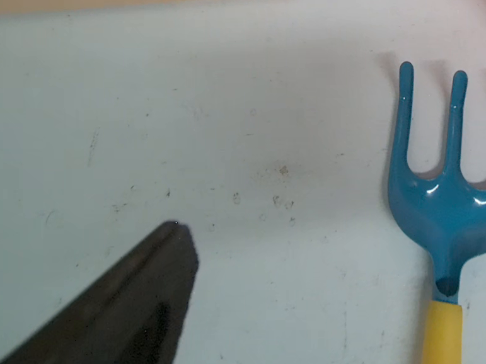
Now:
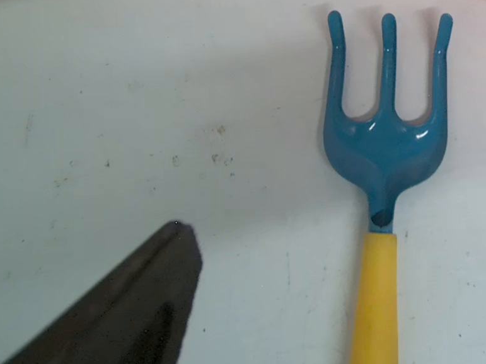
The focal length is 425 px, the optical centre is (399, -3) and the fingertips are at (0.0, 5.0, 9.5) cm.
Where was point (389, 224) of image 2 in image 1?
[455, 294]
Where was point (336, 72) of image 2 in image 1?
[402, 123]
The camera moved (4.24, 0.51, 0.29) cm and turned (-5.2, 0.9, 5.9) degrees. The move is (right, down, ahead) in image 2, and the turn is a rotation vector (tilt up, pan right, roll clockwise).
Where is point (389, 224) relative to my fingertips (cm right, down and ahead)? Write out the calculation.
Match in image 1: (455, 294)
Lens distortion: small
With the camera's turn undone = (455, 294) rotated by (5.2, -0.9, -5.9) degrees = (472, 233)
Parallax in x = 472 − 389 = 83 px
Pixels from centre = 472 − 399 = 73 px
Depth = (focal length × move right − pixels from centre × move ahead) ÷ parallax = (425 × 4.24 − 73 × 0.29) ÷ 83 = (1802 − 21.17) ÷ 83 = 1780.83 ÷ 83 = 21.5 cm
Right of the camera ≈ -0.5 cm
Down from the camera ≈ 10.8 cm
Offset = (right, down, depth) − fingertips = (-0.5, 10.8, 21.5) − (0.0, 5.0, 9.5) = (-0.5, 5.8, 12.0) cm
Between the fingers? no
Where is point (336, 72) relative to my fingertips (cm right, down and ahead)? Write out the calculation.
Match in image 1: (402, 123)
Lens distortion: small
With the camera's turn undone = (402, 123) rotated by (5.2, -0.9, -5.9) degrees = (406, 81)
Parallax in x = 406 − 336 = 70 px
Pixels from centre = 406 − 399 = 7 px
Depth = (focal length × move right − pixels from centre × move ahead) ÷ parallax = (425 × 4.24 − 7 × 0.29) ÷ 70 = (1802 − 2.03) ÷ 70 = 1799.97 ÷ 70 = 25.7 cm
Right of the camera ≈ -3.8 cm
Down from the camera ≈ 4.2 cm
Offset = (right, down, depth) − fingertips = (-3.8, 4.2, 25.7) − (0.0, 5.0, 9.5) = (-3.8, -0.8, 16.2) cm
Between the fingers? no
